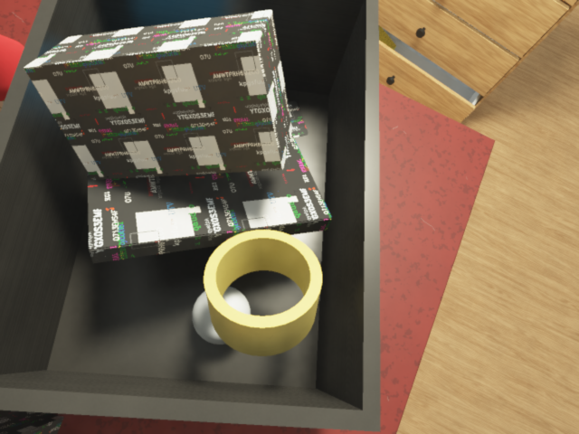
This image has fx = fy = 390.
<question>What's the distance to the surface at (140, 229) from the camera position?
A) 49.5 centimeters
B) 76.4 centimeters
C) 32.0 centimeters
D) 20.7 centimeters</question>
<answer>C)</answer>
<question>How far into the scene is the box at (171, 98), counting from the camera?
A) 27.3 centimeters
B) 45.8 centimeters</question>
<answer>A)</answer>
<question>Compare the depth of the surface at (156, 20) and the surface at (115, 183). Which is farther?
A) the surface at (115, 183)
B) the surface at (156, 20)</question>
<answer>B)</answer>
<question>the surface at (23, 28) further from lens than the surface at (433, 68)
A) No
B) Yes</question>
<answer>A)</answer>
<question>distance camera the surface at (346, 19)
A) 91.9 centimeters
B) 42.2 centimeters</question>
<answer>B)</answer>
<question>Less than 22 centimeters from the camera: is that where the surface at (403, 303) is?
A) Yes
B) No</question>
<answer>B)</answer>
